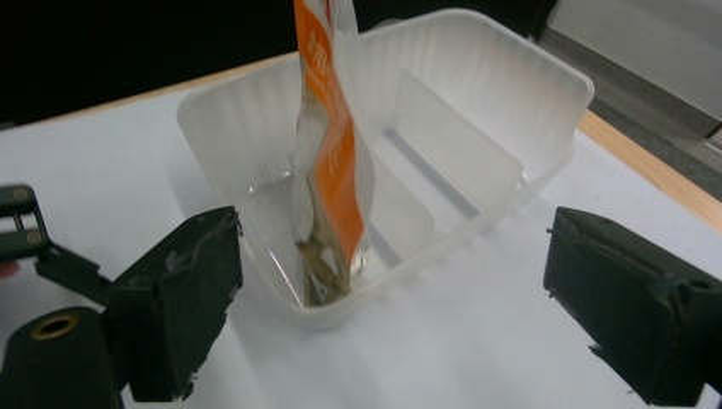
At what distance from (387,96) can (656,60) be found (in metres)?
1.508

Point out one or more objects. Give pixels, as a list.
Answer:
- orange-and-white foil pouch (329, 161)

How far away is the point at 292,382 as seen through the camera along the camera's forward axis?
8.18 inches

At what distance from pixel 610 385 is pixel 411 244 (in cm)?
14.2

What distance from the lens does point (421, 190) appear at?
29.4 cm

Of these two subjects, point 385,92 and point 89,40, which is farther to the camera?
point 89,40

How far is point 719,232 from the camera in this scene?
0.299m

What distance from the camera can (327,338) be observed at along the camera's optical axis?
0.223 meters

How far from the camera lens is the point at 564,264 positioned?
0.084 metres

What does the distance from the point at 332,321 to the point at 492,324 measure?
0.100m

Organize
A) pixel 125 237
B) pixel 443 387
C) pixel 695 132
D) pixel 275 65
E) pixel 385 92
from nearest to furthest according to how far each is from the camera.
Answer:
pixel 443 387
pixel 275 65
pixel 125 237
pixel 385 92
pixel 695 132

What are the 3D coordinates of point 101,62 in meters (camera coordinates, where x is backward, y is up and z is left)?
(-0.934, 0.361, 0.659)

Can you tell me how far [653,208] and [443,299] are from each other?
0.632 feet

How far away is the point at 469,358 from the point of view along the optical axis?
21.8 centimetres

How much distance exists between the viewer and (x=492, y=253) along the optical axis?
261 millimetres

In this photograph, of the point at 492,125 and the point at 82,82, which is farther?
the point at 82,82

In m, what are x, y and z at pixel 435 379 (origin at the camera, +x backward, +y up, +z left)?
(-0.211, -0.100, -0.043)

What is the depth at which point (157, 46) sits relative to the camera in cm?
97.8
